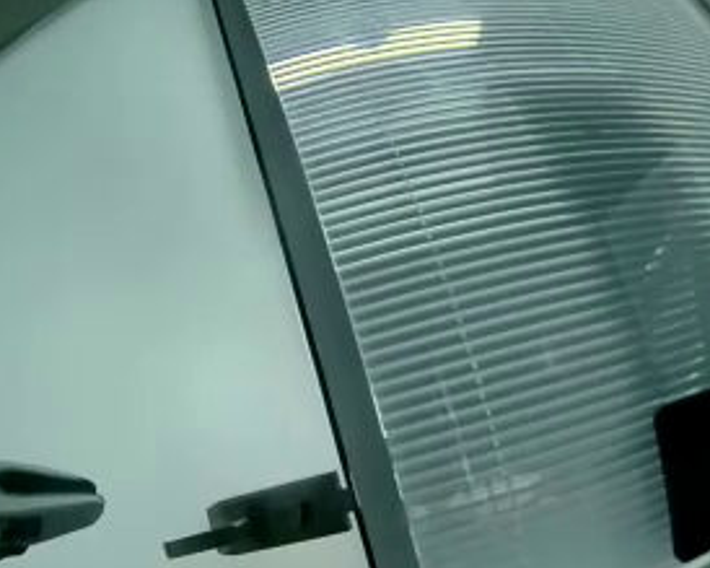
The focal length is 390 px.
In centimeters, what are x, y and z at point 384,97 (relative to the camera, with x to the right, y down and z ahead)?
(5.2, -32.6, 70.4)

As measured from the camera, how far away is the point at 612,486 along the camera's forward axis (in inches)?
17.90

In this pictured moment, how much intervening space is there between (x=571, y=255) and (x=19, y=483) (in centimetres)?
72.9

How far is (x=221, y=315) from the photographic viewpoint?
55.5cm

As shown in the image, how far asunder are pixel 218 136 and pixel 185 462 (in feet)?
1.758

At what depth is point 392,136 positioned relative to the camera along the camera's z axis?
0.670 meters

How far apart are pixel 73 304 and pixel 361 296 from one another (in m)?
0.471

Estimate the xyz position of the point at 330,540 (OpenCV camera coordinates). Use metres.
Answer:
(-0.029, 0.332, 0.435)

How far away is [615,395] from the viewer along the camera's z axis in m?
0.506

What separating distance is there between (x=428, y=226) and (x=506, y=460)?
0.353 meters

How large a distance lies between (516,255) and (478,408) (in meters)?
0.238

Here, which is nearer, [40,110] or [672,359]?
[672,359]

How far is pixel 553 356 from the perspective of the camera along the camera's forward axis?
52.9cm

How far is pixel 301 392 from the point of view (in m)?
0.511

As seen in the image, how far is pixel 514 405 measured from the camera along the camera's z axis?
1.651ft

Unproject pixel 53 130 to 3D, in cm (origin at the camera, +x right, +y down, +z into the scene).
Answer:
(-60.7, -36.7, 72.5)

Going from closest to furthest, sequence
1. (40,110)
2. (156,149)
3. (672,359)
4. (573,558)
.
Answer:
1. (573,558)
2. (672,359)
3. (156,149)
4. (40,110)

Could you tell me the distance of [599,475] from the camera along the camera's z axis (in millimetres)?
461

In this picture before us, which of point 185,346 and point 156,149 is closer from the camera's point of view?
point 185,346

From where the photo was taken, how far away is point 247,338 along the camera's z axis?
0.541 m

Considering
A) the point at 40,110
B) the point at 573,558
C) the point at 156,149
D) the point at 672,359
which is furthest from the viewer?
the point at 40,110

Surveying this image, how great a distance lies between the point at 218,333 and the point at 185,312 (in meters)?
0.065

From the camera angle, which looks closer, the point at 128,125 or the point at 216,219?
the point at 216,219
